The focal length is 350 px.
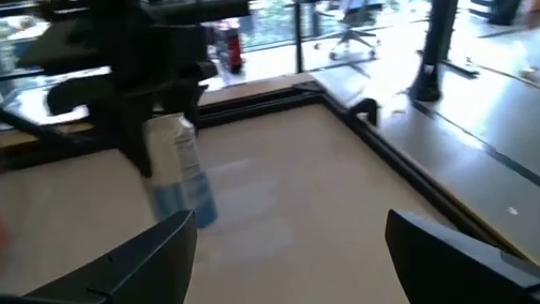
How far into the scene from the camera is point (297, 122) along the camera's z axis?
0.69 metres

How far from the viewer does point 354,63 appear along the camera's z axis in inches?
134.39

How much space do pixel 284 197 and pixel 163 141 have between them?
9.16 inches

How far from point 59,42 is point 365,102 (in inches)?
43.79

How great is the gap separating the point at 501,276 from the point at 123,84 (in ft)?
1.02

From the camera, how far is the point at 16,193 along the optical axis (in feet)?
1.85

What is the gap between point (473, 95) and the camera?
104.86 inches

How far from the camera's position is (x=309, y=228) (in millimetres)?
449

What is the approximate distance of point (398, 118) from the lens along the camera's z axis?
2486 millimetres

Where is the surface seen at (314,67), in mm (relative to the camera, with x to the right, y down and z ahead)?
(421, -798, 3373)

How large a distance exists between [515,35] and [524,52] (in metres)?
0.53

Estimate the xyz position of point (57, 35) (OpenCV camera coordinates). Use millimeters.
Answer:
(-795, -434, 1295)

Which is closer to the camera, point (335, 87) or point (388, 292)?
point (388, 292)

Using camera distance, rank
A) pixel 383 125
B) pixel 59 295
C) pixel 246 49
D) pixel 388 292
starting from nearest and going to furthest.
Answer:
pixel 59 295 < pixel 388 292 < pixel 383 125 < pixel 246 49

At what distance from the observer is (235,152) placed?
61.8 centimetres

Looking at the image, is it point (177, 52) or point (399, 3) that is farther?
point (399, 3)

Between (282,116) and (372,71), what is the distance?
2.72m

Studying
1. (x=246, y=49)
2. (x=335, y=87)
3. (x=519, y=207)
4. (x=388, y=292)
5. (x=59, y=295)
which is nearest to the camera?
(x=59, y=295)

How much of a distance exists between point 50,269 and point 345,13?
3.61 meters

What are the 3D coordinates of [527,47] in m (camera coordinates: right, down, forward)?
(2.412, -0.977, 3.343)

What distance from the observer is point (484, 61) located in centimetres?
317.0

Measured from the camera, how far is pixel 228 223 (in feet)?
1.53

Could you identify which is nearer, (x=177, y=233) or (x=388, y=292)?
(x=177, y=233)
